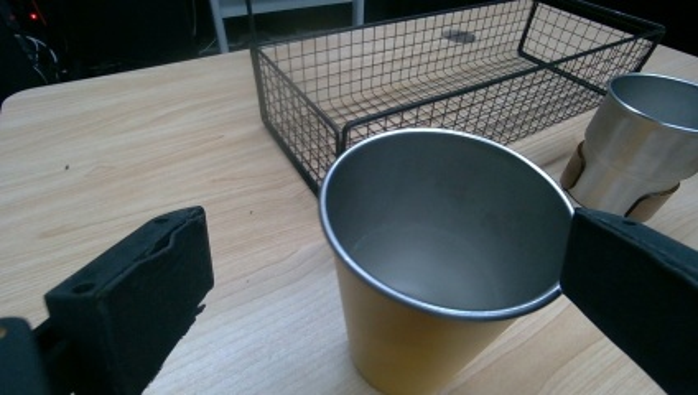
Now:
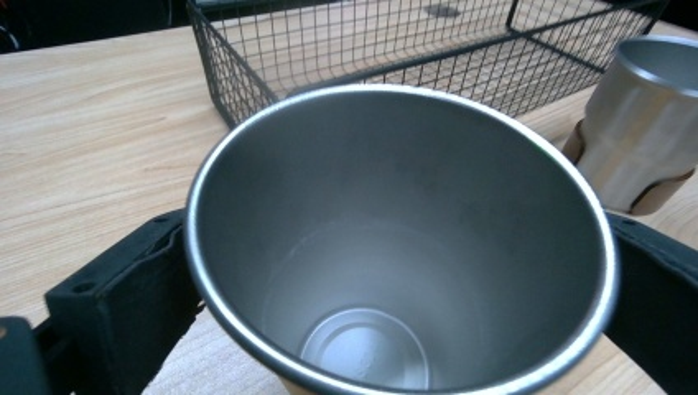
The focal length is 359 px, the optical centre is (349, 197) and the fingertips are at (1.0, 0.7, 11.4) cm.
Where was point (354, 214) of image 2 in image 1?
[403, 219]
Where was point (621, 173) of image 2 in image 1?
[616, 188]
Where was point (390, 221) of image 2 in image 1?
[430, 224]
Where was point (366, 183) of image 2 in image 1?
[413, 196]
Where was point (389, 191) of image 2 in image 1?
[430, 202]
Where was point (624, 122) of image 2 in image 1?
[616, 146]
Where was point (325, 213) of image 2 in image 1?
[382, 217]
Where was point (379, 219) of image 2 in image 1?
[421, 223]
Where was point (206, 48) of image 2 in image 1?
[261, 77]
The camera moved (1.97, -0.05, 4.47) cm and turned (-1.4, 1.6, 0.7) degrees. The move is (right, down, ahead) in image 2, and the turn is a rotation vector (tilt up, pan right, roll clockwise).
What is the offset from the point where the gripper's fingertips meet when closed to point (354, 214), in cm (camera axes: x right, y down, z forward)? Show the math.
Match in image 1: (403, 219)
Lens distortion: small
Corrected for the turn = (403, 219) rotated by (1.4, -1.6, -0.7) degrees = (393, 210)
Parallax in x = 393 - 354 = 39 px
Pixels from centre = 393 - 349 = 44 px
Depth = (focal length * move right - pixels from centre * move ahead) / parallax = (359 * 1.97 - 44 * 4.47) / 39 = (707.23 - 196.68) / 39 = 510.55 / 39 = 13.1 cm
Right of the camera = (x - centre x) * depth / focal length = (354 - 349) * 13.1 / 359 = 0.2 cm
Down from the camera = (y - centre y) * depth / focal length = (214 - 197) * 13.1 / 359 = 0.6 cm
From the fingertips = (right, down, depth) - fingertips = (0.2, 0.6, 13.1) - (1.0, 0.7, 11.4) = (-0.8, -0.1, 1.7) cm
Between the fingers? no
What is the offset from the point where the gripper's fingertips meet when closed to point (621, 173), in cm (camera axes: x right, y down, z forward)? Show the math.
Match in image 1: (616, 188)
Lens distortion: small
Corrected for the turn = (616, 188) rotated by (1.4, -1.6, -0.7) degrees = (601, 176)
Parallax in x = 601 - 621 = -20 px
Pixels from centre = 601 - 349 = 252 px
Depth = (focal length * move right - pixels from centre * move ahead) / parallax = (359 * 1.97 - 252 * 4.47) / (-20) = (707.23 - 1126.44) / (-20) = -419.21 / (-20) = 21.0 cm
Right of the camera ~ 16.1 cm
Down from the camera ~ -1.5 cm
From the fingertips = (right, down, depth) - fingertips = (16.1, -1.5, 21.0) - (1.0, 0.7, 11.4) = (15.1, -2.2, 9.6) cm
Between the fingers? no
